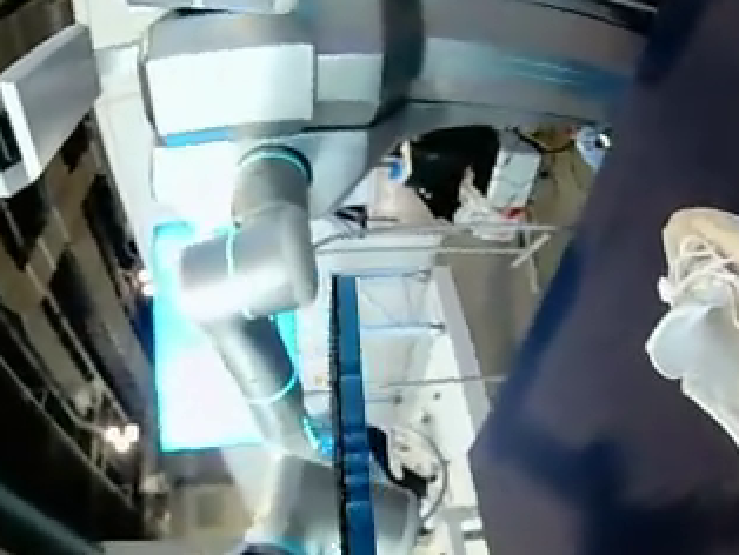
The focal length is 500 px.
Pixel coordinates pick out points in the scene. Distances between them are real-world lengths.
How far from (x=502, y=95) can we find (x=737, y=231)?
60.9 centimetres

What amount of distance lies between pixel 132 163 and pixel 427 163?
1890 mm

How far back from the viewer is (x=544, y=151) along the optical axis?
228.4 centimetres

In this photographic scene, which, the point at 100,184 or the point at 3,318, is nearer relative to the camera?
the point at 3,318

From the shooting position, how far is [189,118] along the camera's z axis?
2.109ft

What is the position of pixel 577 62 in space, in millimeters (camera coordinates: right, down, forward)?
(359, -408, 784)

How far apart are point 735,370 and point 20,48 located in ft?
18.65

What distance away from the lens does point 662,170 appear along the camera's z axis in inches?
19.26

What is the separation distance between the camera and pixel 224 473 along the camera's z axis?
606.8 centimetres

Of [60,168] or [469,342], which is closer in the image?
[469,342]

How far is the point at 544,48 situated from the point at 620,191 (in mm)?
355

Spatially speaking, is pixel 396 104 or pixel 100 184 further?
pixel 100 184

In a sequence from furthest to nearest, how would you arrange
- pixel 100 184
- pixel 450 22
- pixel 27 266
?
pixel 100 184, pixel 27 266, pixel 450 22

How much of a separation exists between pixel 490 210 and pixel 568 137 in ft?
2.04

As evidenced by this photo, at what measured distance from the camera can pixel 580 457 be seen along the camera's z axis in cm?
65.5

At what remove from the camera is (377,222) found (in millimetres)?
3407

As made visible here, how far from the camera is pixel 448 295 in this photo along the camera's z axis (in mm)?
3638

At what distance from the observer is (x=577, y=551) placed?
62.4cm

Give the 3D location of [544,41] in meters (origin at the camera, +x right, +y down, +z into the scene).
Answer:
(0.295, -0.434, 0.772)

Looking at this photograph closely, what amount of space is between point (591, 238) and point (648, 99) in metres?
0.22

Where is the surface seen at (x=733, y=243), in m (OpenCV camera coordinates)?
(0.293, -0.048, 0.331)

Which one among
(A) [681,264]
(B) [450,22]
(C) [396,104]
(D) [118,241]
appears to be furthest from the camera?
(D) [118,241]

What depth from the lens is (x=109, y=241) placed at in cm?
575.7
